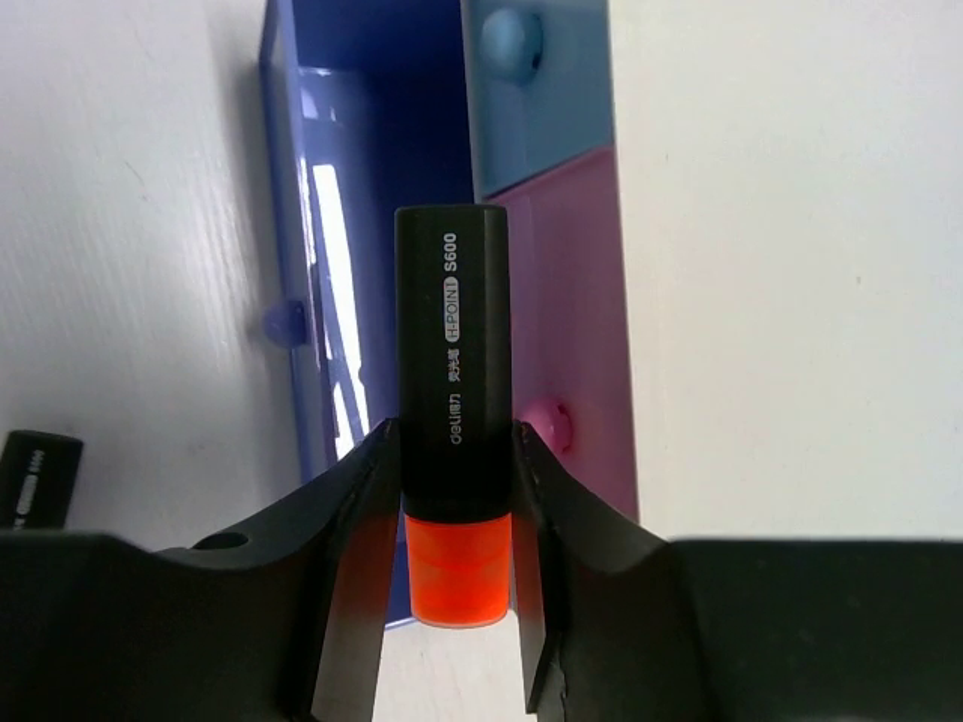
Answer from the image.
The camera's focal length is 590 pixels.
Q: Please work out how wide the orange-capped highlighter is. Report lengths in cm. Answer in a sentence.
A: The real-world width of the orange-capped highlighter is close to 2.5 centimetres.
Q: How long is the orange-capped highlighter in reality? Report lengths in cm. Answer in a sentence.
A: The maximum extent of the orange-capped highlighter is roughly 9.4 centimetres.
